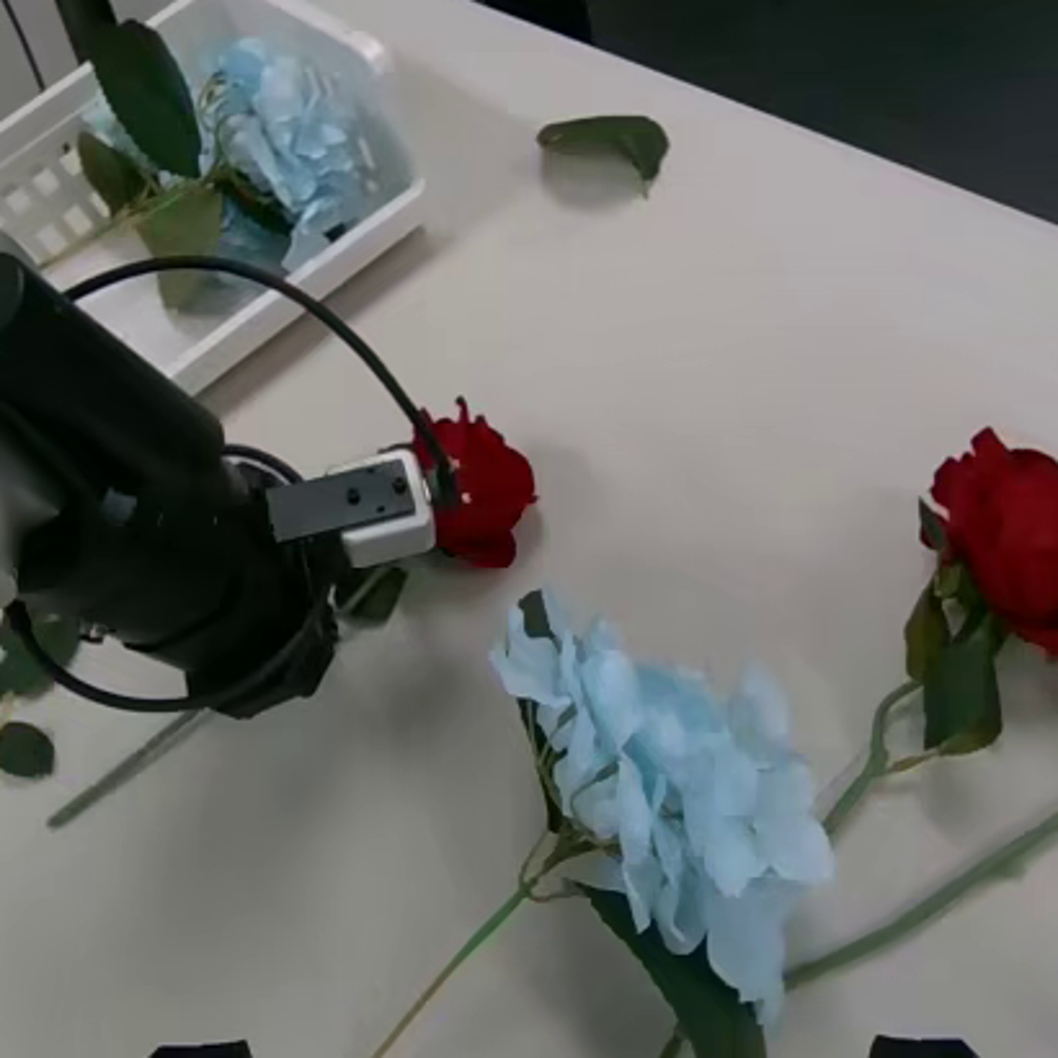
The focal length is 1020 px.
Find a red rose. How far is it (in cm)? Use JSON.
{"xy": [1041, 548], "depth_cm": 38.6}
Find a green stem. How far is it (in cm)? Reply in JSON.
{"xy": [491, 925], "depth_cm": 42.6}
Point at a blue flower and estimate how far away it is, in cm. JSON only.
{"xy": [692, 811], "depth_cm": 31.8}
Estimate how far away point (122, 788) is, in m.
0.522
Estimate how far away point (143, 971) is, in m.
0.464
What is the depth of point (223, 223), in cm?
66.8
